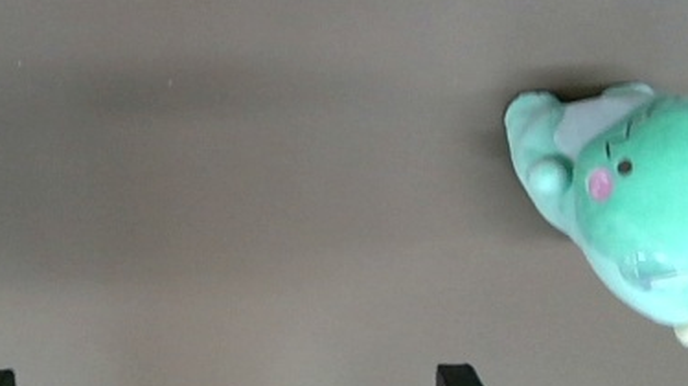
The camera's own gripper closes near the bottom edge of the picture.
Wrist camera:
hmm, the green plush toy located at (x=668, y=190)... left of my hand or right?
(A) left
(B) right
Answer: B
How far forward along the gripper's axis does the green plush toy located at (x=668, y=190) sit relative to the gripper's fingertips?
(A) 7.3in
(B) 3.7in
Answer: A
